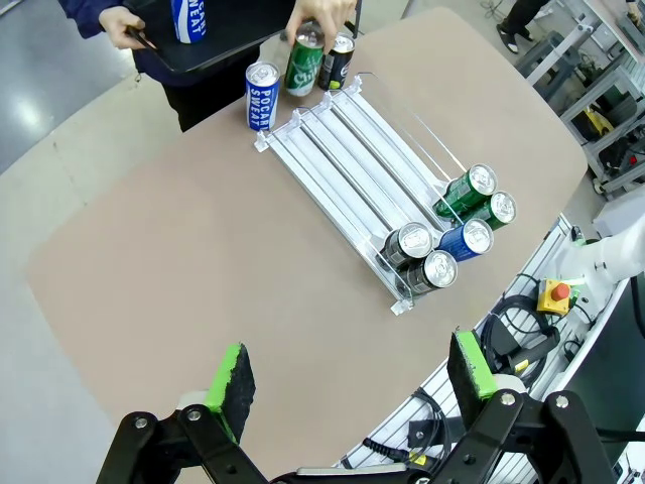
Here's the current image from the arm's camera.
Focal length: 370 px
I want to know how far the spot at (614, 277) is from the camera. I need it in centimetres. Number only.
66.1
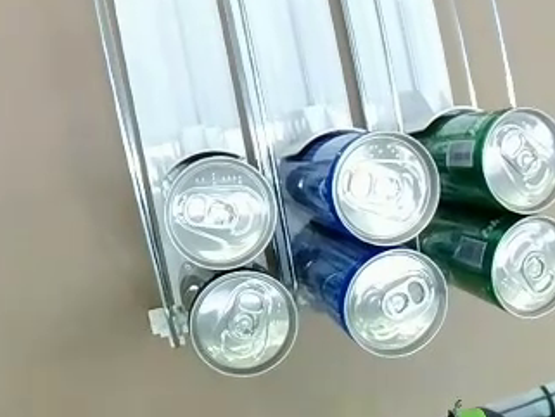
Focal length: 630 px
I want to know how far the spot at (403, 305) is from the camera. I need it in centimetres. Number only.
28.5
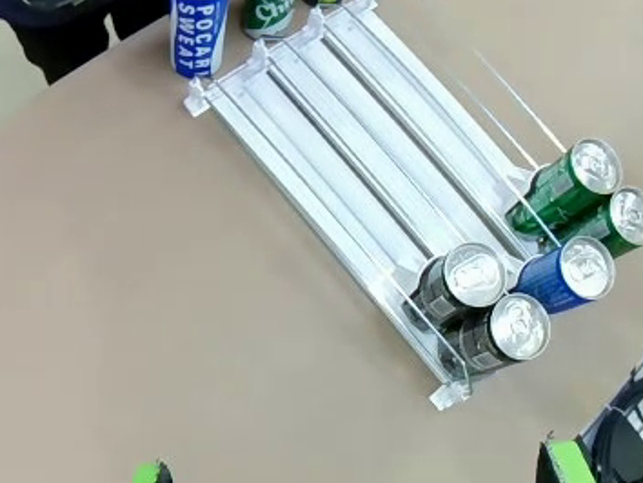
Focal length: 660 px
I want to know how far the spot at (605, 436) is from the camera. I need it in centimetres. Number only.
74.9
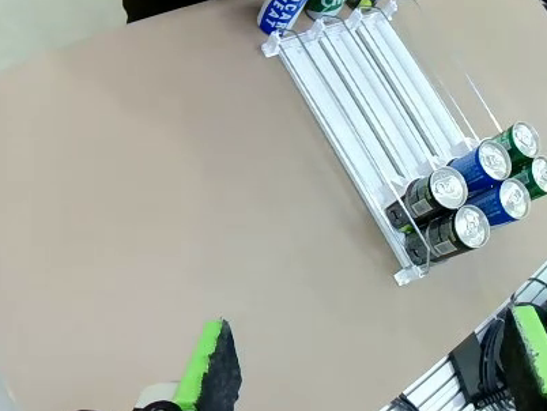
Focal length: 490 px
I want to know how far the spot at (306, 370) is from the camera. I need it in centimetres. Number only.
56.2
